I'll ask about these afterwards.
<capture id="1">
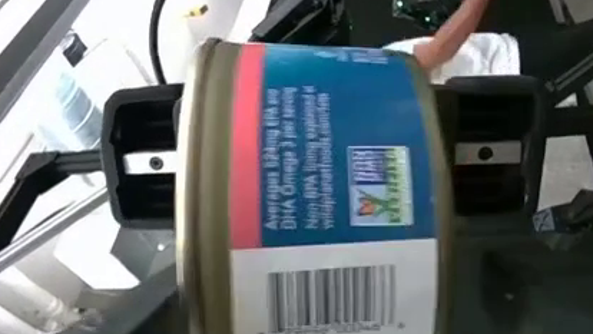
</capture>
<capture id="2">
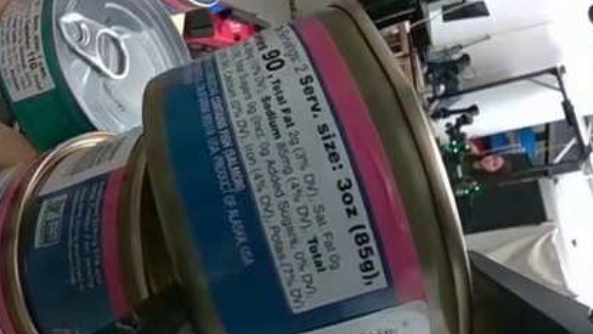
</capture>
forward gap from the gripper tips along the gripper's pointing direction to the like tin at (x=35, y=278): 0.007 metres
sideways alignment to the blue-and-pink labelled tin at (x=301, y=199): 0.012 metres left
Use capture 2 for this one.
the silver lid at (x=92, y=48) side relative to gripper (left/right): Left
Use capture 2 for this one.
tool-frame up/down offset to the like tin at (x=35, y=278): 0.005 metres down
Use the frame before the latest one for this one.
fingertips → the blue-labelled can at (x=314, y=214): 0.024 metres
